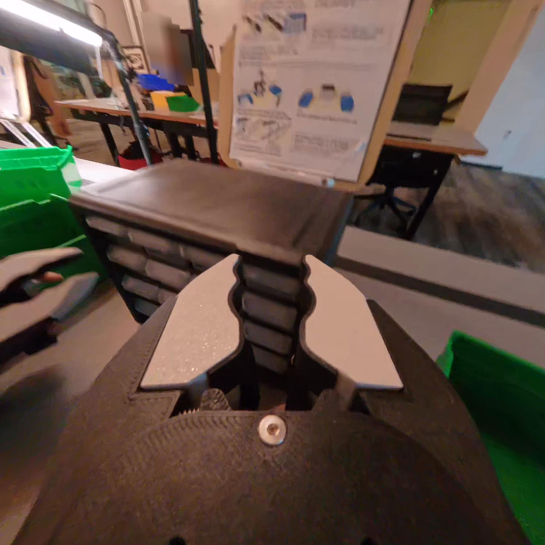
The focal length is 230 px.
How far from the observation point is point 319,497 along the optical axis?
41 millimetres

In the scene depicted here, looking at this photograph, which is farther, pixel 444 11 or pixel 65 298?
pixel 444 11

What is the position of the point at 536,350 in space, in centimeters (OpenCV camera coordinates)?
(41.5, 12.2, 36.0)

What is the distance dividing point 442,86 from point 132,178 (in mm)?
2491

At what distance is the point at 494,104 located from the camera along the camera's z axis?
3099 mm

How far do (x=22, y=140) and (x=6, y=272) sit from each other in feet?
3.750

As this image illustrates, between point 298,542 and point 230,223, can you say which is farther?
point 230,223

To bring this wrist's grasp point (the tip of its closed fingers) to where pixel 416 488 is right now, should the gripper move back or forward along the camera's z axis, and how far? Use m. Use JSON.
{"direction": "back", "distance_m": 0.103}

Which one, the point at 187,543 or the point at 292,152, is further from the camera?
the point at 292,152

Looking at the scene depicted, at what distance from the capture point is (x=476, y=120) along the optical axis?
336.5 centimetres

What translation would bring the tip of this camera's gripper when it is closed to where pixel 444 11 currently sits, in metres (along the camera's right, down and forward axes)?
(3.016, -4.561, 3.854)

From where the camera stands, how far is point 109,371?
6.5 cm

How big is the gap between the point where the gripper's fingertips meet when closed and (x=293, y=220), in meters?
0.072

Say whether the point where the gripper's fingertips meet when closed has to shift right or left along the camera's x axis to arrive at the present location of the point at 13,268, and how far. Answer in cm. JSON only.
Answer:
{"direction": "left", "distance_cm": 25.2}

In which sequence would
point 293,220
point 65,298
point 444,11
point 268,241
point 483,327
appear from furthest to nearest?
point 444,11, point 483,327, point 65,298, point 293,220, point 268,241

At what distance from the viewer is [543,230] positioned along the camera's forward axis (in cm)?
212.1

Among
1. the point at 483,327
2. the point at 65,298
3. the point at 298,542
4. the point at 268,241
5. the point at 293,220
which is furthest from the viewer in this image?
the point at 483,327

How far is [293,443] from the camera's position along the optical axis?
4.8cm

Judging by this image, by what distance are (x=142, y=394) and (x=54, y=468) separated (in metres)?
0.019

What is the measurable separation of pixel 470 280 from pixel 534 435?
301 millimetres

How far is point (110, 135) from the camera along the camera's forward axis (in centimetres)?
265.6

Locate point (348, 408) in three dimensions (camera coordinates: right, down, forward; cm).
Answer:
(2.2, 3.9, 6.7)

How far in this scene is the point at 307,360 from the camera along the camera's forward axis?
0.233 ft

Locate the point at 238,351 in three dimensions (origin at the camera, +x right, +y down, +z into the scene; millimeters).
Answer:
(-11, 25, 72)

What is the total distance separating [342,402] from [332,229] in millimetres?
157

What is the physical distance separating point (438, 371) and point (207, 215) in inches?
7.51

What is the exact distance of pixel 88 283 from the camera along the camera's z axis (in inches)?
9.53
